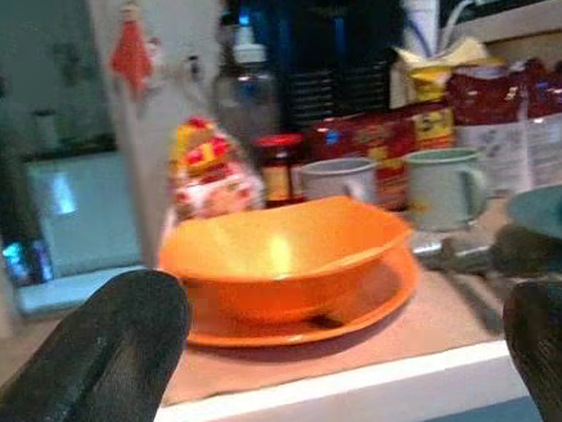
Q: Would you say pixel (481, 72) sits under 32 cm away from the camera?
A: no
